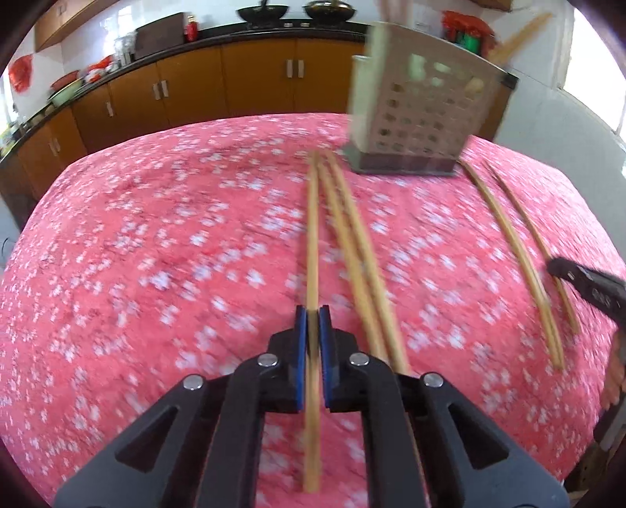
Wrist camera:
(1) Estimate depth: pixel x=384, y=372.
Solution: 7.0 centimeters
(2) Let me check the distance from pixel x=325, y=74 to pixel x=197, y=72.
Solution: 68.8 centimeters
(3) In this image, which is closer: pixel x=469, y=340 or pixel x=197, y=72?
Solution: Pixel x=469, y=340
